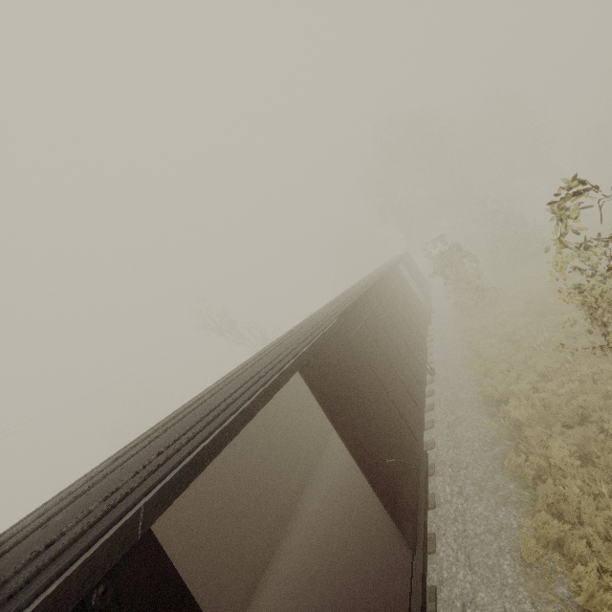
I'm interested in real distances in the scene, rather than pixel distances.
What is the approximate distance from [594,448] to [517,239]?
63.5 feet

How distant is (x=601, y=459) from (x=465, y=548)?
3.23 meters

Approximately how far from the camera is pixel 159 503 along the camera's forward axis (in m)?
2.21

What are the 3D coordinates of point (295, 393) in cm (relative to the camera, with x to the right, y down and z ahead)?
(-33, 285, 995)

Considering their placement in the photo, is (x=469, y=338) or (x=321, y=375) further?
(x=469, y=338)

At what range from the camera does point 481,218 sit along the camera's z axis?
2481cm

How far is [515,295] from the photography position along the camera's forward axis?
1719 cm

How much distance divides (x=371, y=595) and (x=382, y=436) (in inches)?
88.0

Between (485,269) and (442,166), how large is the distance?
16503 mm

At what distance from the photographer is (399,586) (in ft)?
14.4

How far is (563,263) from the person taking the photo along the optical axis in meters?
4.97

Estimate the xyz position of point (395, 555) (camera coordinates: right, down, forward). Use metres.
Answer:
(1.42, 3.96, 4.86)

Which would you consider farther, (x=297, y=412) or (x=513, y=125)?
(x=513, y=125)

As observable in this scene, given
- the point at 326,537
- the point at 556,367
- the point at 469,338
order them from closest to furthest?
1. the point at 326,537
2. the point at 556,367
3. the point at 469,338

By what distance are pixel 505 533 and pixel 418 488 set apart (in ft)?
5.64

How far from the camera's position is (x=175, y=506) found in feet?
18.3

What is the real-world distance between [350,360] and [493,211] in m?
24.2

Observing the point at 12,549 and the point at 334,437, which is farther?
the point at 334,437

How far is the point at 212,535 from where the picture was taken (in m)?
5.83

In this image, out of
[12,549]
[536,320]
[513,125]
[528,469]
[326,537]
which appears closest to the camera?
[12,549]

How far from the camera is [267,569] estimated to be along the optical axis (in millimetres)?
6242

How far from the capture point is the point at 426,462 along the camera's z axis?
6453 millimetres
